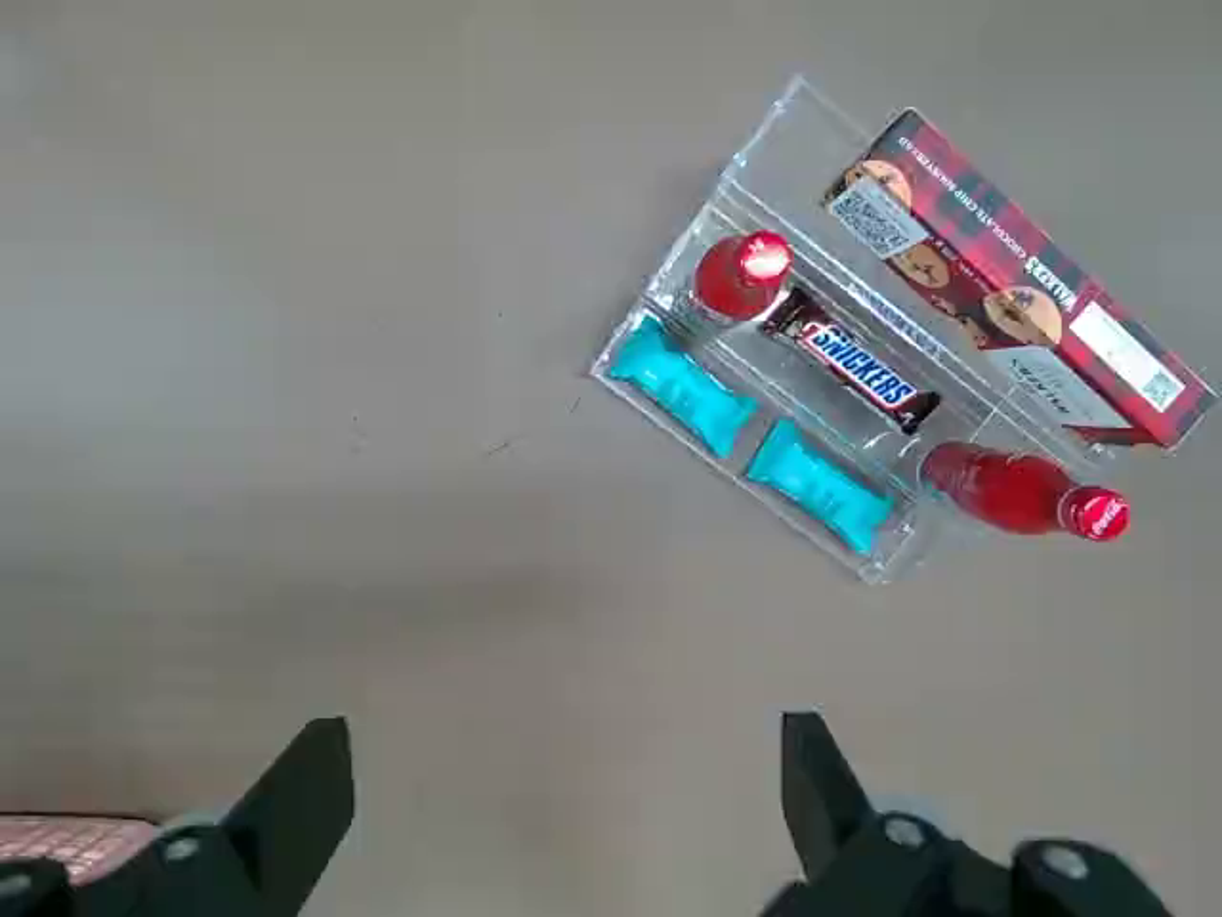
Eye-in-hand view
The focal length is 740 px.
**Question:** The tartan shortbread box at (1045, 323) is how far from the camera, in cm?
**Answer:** Along the camera's viewing axis, the tartan shortbread box at (1045, 323) is 39.9 centimeters out.

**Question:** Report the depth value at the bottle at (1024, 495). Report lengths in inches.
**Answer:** The distance between the lens and the bottle at (1024, 495) is 17.1 inches.

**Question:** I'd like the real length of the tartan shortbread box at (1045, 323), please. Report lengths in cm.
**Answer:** The maximum extent of the tartan shortbread box at (1045, 323) is roughly 23.3 centimeters.

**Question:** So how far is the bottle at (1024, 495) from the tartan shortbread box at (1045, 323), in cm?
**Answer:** As the crow flies, the bottle at (1024, 495) to the tartan shortbread box at (1045, 323) is 10.2 centimeters.

